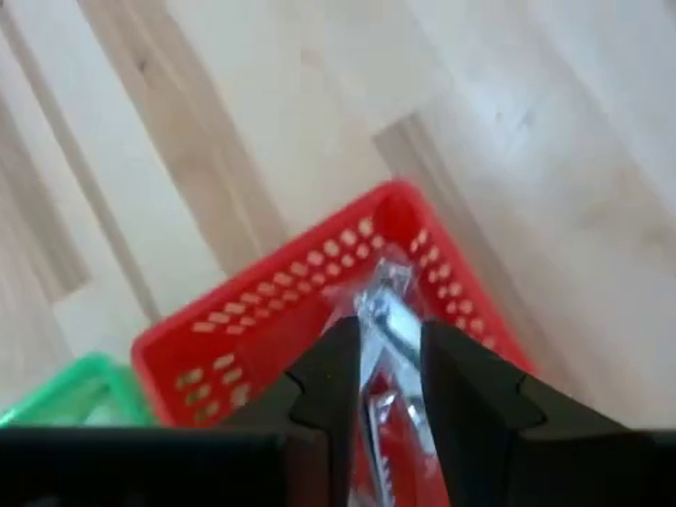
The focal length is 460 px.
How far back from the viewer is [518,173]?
191 millimetres

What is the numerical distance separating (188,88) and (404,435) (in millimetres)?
187

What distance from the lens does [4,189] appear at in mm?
236

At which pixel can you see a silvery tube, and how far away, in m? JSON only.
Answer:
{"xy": [385, 299], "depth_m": 0.183}

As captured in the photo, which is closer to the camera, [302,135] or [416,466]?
[416,466]

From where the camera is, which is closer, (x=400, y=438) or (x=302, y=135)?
(x=400, y=438)

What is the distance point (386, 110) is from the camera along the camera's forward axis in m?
0.20

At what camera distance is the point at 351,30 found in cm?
20.8

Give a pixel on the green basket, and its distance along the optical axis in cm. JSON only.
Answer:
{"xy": [65, 397], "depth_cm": 16.5}

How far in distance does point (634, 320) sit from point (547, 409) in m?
0.15

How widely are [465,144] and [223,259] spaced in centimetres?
12.0

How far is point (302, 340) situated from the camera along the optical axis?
20.0 cm

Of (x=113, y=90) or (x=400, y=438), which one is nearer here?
(x=400, y=438)

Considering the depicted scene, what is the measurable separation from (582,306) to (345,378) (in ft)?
0.49

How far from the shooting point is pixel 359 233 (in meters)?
0.16

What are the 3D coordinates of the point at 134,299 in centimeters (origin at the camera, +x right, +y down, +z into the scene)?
(-9.7, 2.2, 22.0)

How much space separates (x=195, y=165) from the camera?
218mm

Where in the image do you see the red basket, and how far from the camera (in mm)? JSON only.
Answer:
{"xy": [264, 317], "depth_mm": 188}

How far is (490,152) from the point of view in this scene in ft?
0.64

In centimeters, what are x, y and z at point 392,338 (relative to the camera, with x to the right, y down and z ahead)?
(2.2, 3.4, 18.3)
